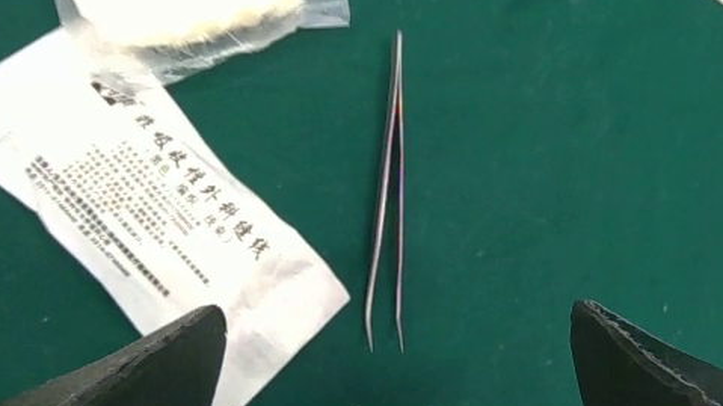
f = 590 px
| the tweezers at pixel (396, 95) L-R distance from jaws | left 0.2 inches |
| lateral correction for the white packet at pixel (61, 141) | left |
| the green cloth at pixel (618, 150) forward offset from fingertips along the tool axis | 4.5 inches |
